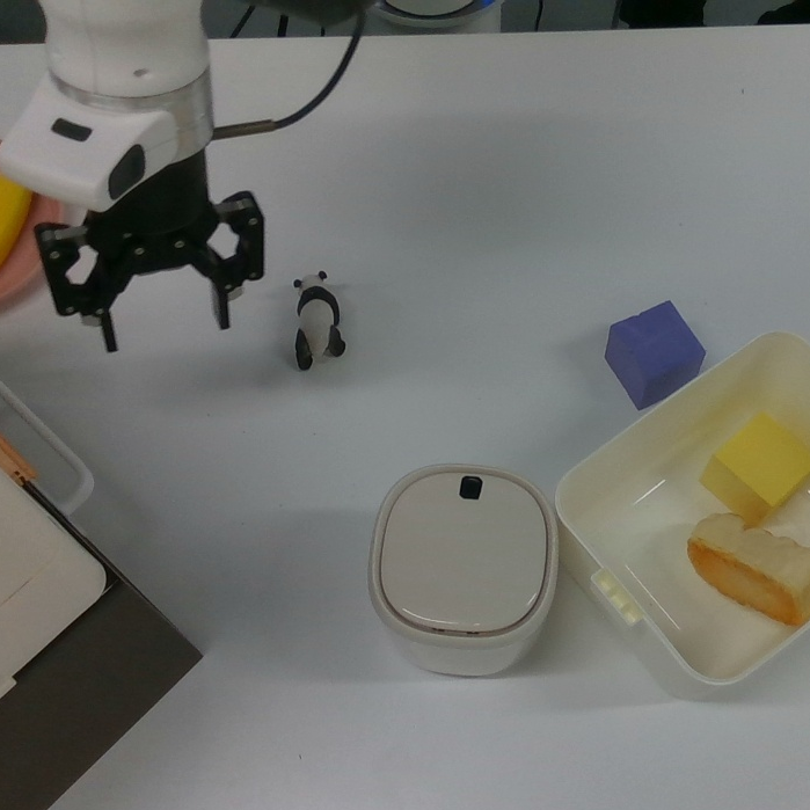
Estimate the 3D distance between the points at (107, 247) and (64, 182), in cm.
11.8
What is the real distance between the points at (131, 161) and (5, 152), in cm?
6.3
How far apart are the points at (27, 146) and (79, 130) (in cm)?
2.8
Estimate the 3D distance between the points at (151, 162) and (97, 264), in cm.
13.9
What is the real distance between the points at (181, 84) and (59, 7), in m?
0.071
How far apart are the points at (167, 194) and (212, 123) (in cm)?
5.0
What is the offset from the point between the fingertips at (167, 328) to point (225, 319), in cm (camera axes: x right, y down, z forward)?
4.1, -0.7, 0.2
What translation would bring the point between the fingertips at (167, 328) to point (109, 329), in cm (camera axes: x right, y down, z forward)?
-2.7, 0.4, -3.8
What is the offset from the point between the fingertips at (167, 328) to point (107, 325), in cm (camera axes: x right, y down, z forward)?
-2.8, 0.1, -4.1
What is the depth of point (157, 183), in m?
0.608
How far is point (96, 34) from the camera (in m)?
0.526
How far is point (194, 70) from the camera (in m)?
0.571
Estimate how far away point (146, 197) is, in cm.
61.4
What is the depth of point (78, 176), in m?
0.543
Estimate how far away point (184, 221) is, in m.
0.640
